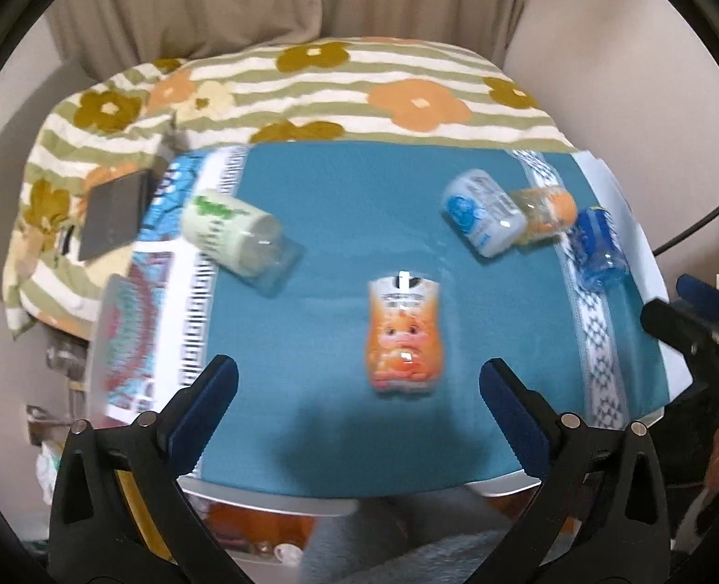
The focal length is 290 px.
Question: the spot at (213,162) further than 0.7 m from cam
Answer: No.

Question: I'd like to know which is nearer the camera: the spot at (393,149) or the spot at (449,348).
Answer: The spot at (449,348).

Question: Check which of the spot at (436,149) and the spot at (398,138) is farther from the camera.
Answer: The spot at (398,138).

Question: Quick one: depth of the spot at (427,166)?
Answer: ~0.330 m.

